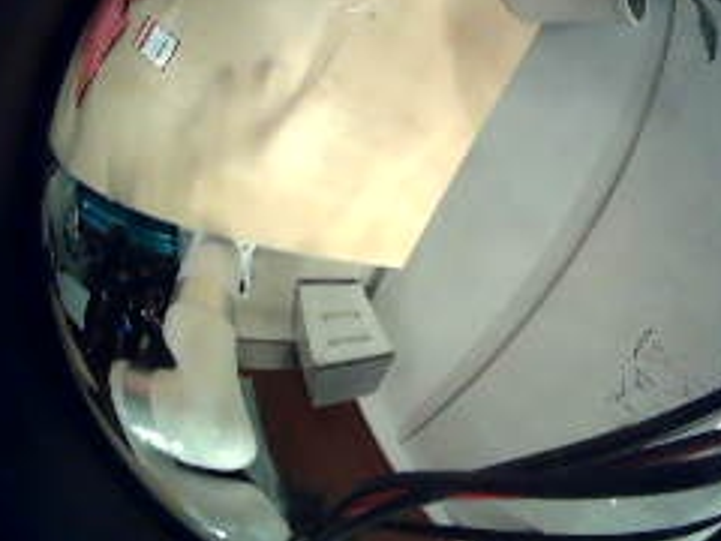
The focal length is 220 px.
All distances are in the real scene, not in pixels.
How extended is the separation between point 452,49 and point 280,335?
69.24 inches

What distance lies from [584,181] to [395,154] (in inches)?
23.91

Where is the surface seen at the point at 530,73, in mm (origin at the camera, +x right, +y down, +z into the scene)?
(635, -794, 495)

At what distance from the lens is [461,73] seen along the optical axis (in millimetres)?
229

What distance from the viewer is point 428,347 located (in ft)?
3.327

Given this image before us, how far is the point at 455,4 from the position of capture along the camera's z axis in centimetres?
15.2

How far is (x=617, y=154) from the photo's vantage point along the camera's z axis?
0.948ft

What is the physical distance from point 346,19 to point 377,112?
0.130m

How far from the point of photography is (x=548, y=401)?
517 mm

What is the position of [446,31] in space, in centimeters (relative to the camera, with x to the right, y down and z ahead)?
(8.7, -32.6, 18.3)

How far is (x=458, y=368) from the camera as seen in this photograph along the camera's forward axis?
0.857 m

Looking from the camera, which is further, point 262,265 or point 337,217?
point 262,265

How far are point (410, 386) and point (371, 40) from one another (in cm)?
129.8

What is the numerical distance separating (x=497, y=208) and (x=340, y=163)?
0.658 m

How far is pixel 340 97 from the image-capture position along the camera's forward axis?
0.239 metres

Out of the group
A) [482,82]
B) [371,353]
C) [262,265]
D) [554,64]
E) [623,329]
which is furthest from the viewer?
[262,265]

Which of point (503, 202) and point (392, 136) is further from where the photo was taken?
point (503, 202)

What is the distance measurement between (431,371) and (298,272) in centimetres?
83.4

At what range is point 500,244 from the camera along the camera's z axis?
0.689 metres

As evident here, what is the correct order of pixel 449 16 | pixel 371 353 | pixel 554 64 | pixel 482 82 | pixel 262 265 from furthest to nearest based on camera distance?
pixel 262 265 → pixel 371 353 → pixel 554 64 → pixel 482 82 → pixel 449 16

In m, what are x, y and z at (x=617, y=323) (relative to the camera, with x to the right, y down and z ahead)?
(0.634, 0.203, 0.345)

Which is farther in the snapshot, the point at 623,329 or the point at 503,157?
the point at 503,157

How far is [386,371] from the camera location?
120.5cm
